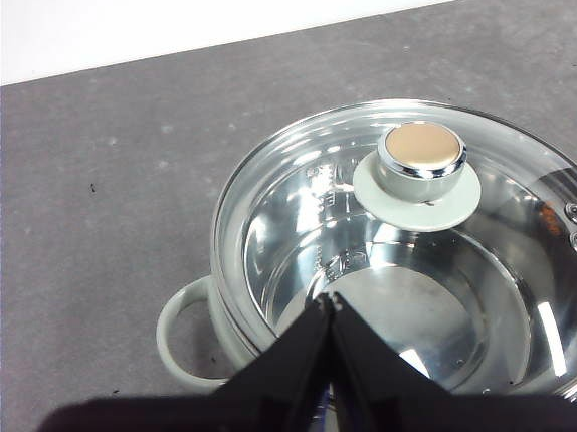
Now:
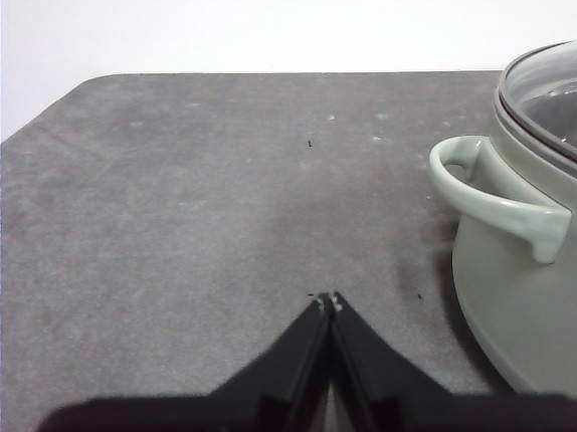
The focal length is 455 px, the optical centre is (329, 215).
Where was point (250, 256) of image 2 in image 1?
[50, 364]
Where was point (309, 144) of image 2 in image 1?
[92, 188]
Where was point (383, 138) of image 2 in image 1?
[170, 161]
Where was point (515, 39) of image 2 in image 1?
[287, 1]
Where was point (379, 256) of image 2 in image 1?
[175, 324]
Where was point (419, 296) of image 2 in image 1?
[213, 359]
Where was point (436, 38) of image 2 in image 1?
[209, 12]
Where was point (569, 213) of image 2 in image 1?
hidden
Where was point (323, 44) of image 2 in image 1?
[85, 38]
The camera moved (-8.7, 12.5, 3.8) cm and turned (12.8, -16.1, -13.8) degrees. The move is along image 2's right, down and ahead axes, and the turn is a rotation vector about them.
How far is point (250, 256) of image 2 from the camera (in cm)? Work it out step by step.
Match in image 1: (50, 364)
Lens distortion: small
Corrected for the turn = (50, 364) rotated by (-12.8, 16.1, 13.8) degrees = (152, 402)
Disparity in y = 402 - 256 = 146 px
Pixels from centre = 402 - 215 = 187 px
Depth = (focal length * move down - pixels from centre * move ahead) / disparity = (455 * 12.5 - 187 * 3.8) / 146 = (5687.5 - 710.6) / 146 = 4976.9 / 146 = 34.1 cm
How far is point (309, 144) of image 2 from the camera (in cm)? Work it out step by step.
Match in image 1: (92, 188)
Lens distortion: small
Corrected for the turn = (92, 188) rotated by (-12.8, 16.1, 13.8) degrees = (237, 251)
Disparity in y = 251 - 144 = 107 px
Pixels from centre = 251 - 215 = 36 px
Depth = (focal length * move down - pixels from centre * move ahead) / disparity = (455 * 12.5 - 36 * 3.8) / 107 = (5687.5 - 136.8) / 107 = 5550.7 / 107 = 51.9 cm
